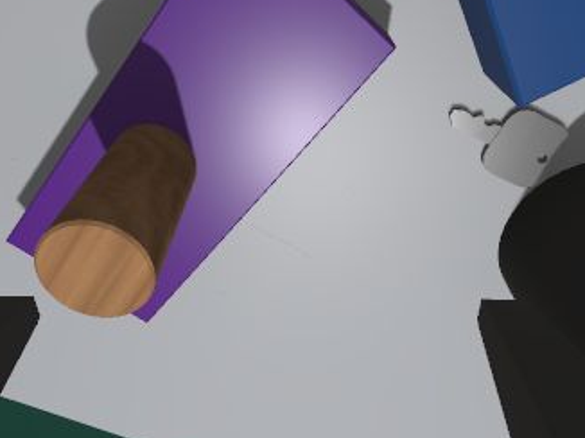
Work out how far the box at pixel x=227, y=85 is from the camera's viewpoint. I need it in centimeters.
Estimated at 18.8 centimeters.
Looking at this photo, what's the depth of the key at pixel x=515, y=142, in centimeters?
Somewhere near 21.6 centimeters.
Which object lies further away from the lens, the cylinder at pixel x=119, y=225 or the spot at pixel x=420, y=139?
That's the spot at pixel x=420, y=139.
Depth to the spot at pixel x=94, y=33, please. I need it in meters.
0.203 meters, roughly.
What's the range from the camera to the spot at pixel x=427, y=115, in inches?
8.5 inches.
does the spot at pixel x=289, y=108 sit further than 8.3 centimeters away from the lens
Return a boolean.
true
